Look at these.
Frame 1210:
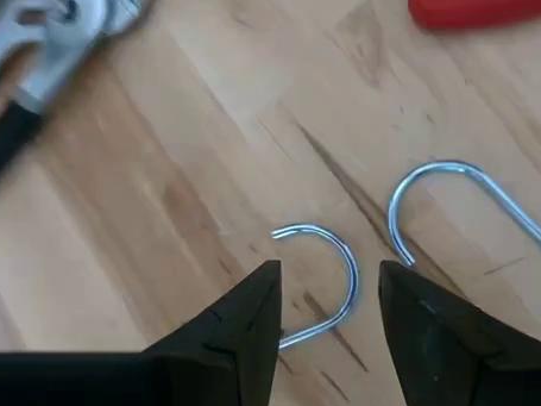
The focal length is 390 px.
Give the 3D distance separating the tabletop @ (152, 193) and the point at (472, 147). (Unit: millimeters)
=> Roughly 127 millimeters
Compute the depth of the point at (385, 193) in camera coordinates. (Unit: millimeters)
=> Roughly 141 millimeters
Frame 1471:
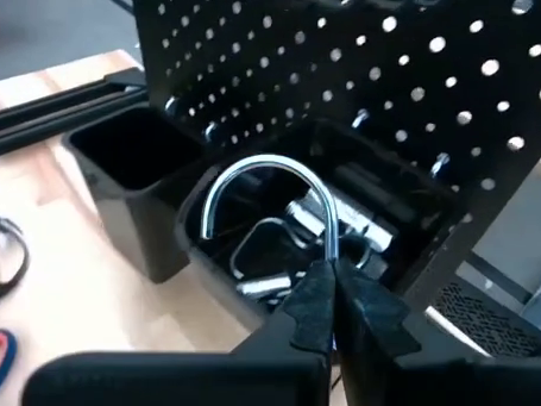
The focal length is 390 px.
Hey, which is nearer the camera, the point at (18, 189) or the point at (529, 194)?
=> The point at (18, 189)
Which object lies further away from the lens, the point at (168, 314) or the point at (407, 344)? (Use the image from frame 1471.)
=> The point at (168, 314)
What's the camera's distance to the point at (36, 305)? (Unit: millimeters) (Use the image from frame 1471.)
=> Roughly 405 millimeters
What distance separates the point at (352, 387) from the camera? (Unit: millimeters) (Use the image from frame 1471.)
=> Roughly 80 millimeters
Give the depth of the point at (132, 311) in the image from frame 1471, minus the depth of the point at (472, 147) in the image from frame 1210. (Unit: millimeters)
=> 272 millimeters
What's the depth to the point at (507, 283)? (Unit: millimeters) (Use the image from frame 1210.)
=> Roughly 129 millimeters
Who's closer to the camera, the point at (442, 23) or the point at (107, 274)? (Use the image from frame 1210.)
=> The point at (442, 23)
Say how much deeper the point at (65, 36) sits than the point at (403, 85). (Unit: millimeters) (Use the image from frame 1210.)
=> Roughly 23 millimeters
